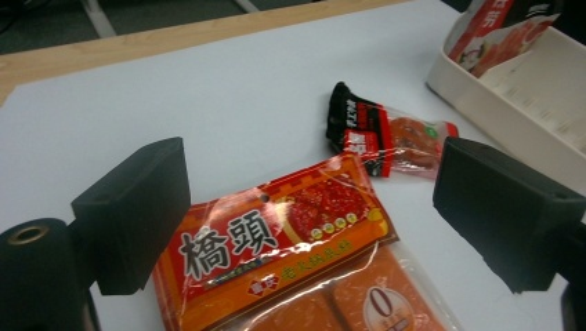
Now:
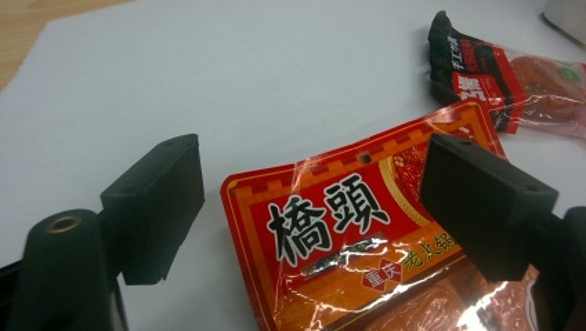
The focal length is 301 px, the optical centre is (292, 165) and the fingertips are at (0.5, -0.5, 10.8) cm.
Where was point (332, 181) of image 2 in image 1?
[236, 215]
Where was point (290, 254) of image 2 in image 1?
[196, 271]
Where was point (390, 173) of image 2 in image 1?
[283, 209]
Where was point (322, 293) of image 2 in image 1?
[216, 298]
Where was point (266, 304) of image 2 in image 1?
[171, 307]
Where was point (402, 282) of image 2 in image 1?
[277, 289]
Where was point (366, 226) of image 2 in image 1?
[258, 250]
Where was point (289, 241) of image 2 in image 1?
[196, 261]
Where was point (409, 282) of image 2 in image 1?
[283, 289]
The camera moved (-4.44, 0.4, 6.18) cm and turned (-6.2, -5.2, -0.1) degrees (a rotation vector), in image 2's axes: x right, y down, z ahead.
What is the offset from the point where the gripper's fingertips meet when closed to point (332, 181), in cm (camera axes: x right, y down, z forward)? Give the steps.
In image 1: (236, 215)
Lens distortion: small
With the camera's turn undone = (236, 215) rotated by (6.2, 5.2, 0.1) degrees = (264, 181)
Parallax in x = 264 − 332 = -68 px
Pixels from centre = 264 − 292 = -28 px
Depth = (focal length × move right − pixels from centre × move ahead) ÷ parallax = (301 × (-4.44) − (-28) × 6.18) ÷ (-68) = (-1336.44 − (-173.04)) ÷ (-68) = -1163.4 ÷ (-68) = 17.1 cm
Right of the camera = (x − centre x) × depth ÷ focal length = (332 − 292) × 17.1 ÷ 301 = 2.3 cm
Down from the camera = (y − centre y) × depth ÷ focal length = (181 − 165) × 17.1 ÷ 301 = 0.9 cm
Offset = (right, down, depth) − fingertips = (2.3, 0.9, 17.1) − (0.5, -0.5, 10.8) = (1.8, 1.4, 6.3) cm
Would the fingertips close on that exact spot? no
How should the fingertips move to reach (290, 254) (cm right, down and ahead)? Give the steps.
In image 1: (196, 271)
Lens distortion: small
With the camera's turn undone = (196, 271) rotated by (6.2, 5.2, 0.1) degrees = (228, 233)
Parallax in x = 228 − 290 = -62 px
Pixels from centre = 228 − 292 = -64 px
Depth = (focal length × move right − pixels from centre × move ahead) ÷ parallax = (301 × (-4.44) − (-64) × 6.18) ÷ (-62) = (-1336.44 − (-395.52)) ÷ (-62) = -940.92 ÷ (-62) = 15.2 cm
Right of the camera = (x − centre x) × depth ÷ focal length = (290 − 292) × 15.2 ÷ 301 = -0.1 cm
Down from the camera = (y − centre y) × depth ÷ focal length = (254 − 165) × 15.2 ÷ 301 = 4.5 cm
Offset = (right, down, depth) − fingertips = (-0.1, 4.5, 15.2) − (0.5, -0.5, 10.8) = (-0.6, 5.0, 4.4) cm
Would the fingertips close on that exact spot? no
